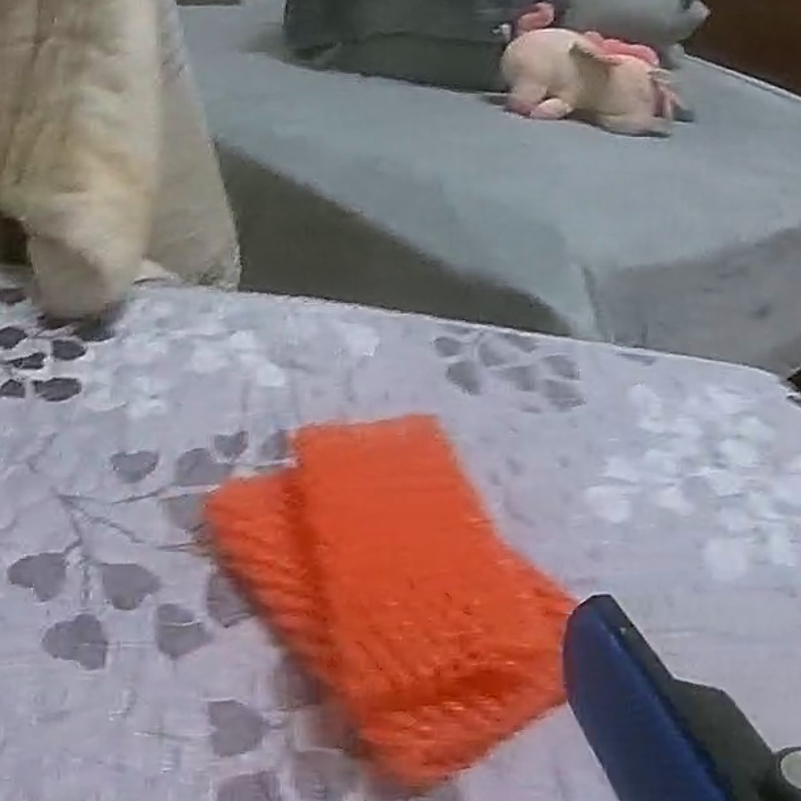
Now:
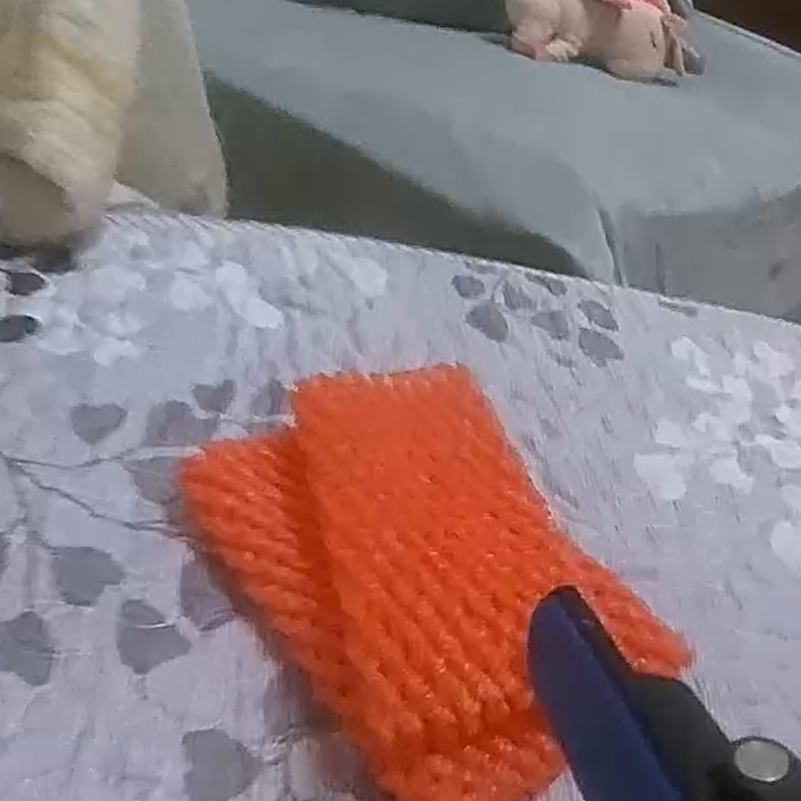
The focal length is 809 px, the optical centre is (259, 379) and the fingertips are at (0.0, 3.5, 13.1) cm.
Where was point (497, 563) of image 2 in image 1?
[454, 568]
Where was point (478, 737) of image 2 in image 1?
[433, 698]
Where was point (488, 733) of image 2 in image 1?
[440, 695]
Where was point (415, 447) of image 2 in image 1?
[391, 481]
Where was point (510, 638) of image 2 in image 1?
[458, 623]
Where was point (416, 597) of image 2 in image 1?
[386, 594]
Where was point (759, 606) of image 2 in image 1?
[692, 609]
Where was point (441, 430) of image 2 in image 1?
[412, 467]
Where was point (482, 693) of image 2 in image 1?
[435, 663]
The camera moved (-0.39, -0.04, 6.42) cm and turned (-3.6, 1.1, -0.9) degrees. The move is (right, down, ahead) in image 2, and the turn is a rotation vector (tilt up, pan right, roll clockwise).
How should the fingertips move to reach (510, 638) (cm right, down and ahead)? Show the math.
Match in image 1: (458, 623)
Lens distortion: too large to triangulate
Depth ~ 18.1 cm
Right of the camera ~ 6.0 cm
Down from the camera ~ 6.2 cm
From the fingertips = (right, down, depth) - fingertips = (6.0, 6.2, 18.1) - (0.0, 3.5, 13.1) = (6.0, 2.7, 5.0) cm
Would closing now pinch that exact spot? no
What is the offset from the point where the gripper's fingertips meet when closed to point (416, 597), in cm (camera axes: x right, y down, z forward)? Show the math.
Match in image 1: (386, 594)
Lens distortion: small
Corrected for the turn = (386, 594) rotated by (3.6, -1.1, 0.9) degrees = (365, 542)
Shift in y = 542 - 597 = -55 px
Pixels from centre = 542 - 379 = 163 px
Depth = (focal length * move down - pixels from centre * move ahead) / shift = (809 * (-0.04) - 163 * 6.42) / (-55) = (-32.36 - 1046.46) / (-55) = -1078.82 / (-55) = 19.6 cm
Right of the camera ~ 4.0 cm
Down from the camera ~ 5.5 cm
From the fingertips = (right, down, depth) - fingertips = (4.0, 5.5, 19.6) - (0.0, 3.5, 13.1) = (4.0, 2.0, 6.5) cm
Would closing now pinch that exact spot? no
